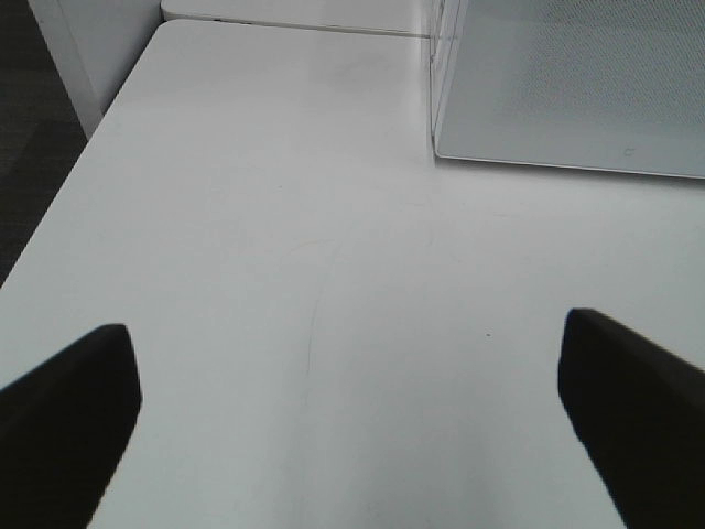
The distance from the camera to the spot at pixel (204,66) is 65 cm.
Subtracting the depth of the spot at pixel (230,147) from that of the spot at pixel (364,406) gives -18 cm.
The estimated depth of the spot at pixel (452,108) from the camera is 48 cm.
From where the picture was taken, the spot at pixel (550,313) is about 43 cm away.
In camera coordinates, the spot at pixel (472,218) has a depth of 50 cm.
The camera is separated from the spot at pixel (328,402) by 38 cm.
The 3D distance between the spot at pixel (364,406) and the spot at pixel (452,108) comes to 27 cm.
